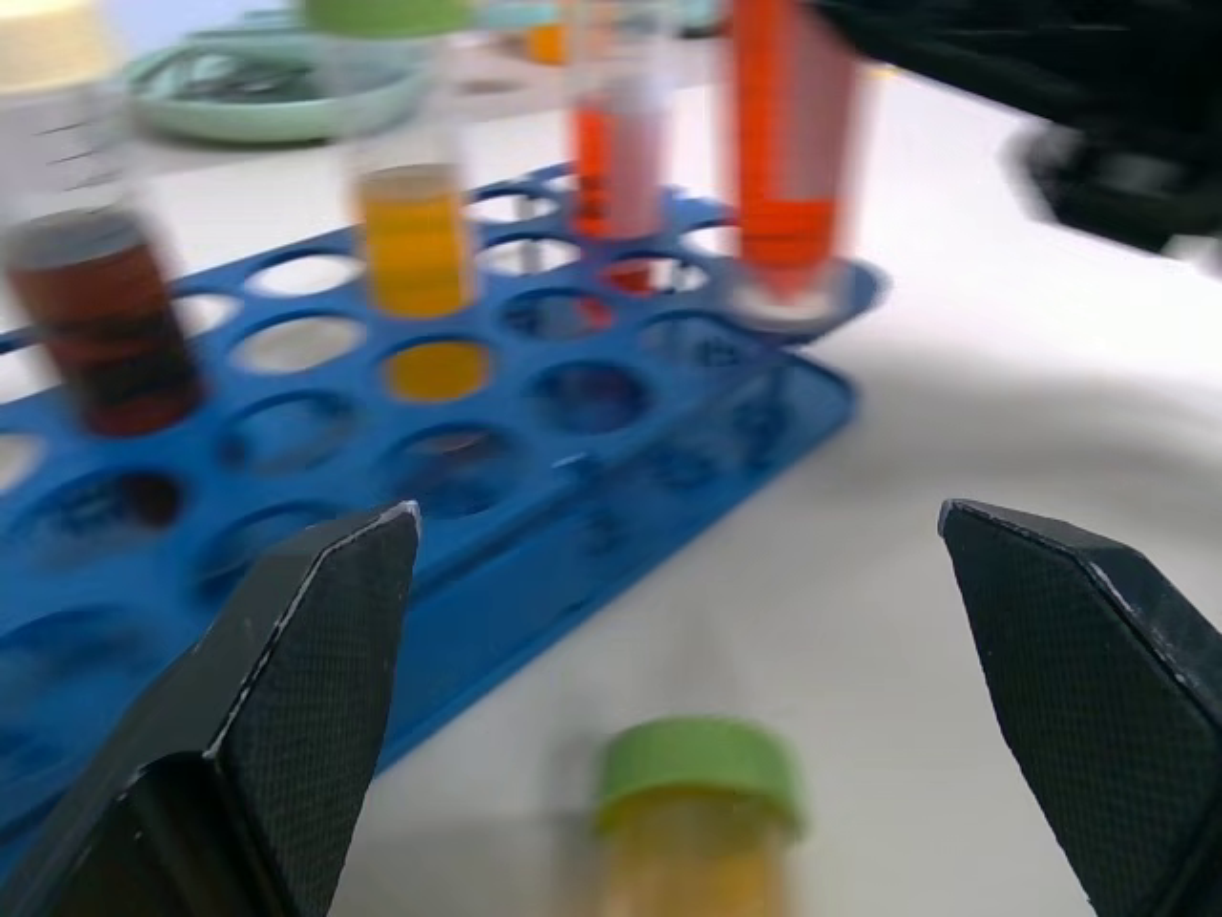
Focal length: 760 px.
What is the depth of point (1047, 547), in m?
0.08
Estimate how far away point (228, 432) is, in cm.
15.7
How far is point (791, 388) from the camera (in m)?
0.24
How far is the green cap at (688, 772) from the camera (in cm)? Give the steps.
Real span ≈ 2.9 cm
Endpoints: (605, 771), (796, 775)
Apparent span = sqrt((796 - 605)^2 + (775 - 771)^2) = 191 px
Depth = focal length * real span / apparent span = 760 * 2.9 / 191 = 11.5 cm
